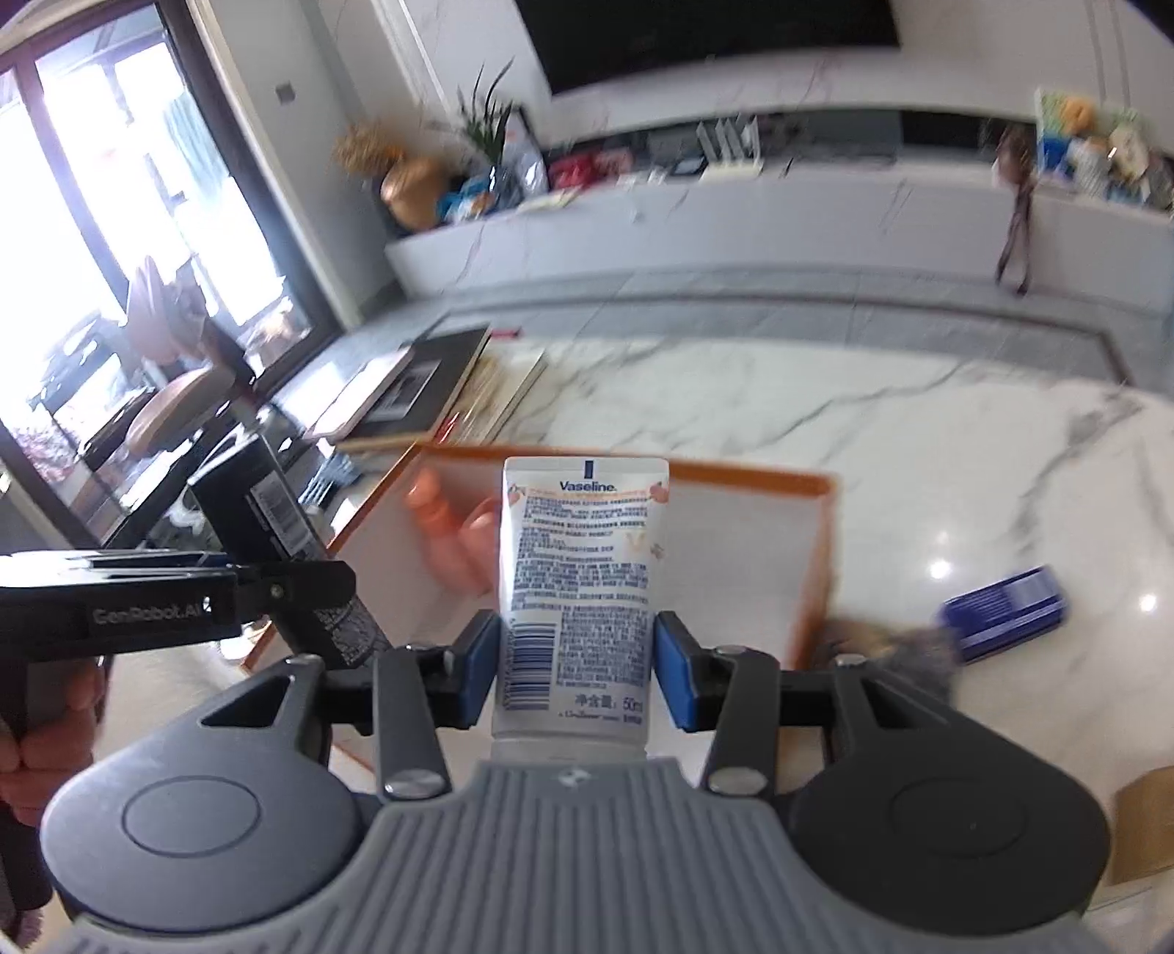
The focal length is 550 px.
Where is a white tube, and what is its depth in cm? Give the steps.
Pixel: (580, 521)
Edges: (500, 606), (655, 612)
Apparent span = √((655 − 500)² + (612 − 606)²) = 155 px
Actual span ≈ 3.9 cm
Depth = focal length × actual span ÷ apparent span = 550 × 3.9 ÷ 155 = 13.8 cm
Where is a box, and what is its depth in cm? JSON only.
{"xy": [748, 538], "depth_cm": 31.1}
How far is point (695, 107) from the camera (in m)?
1.473
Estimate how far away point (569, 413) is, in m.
0.570
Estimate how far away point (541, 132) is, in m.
1.793
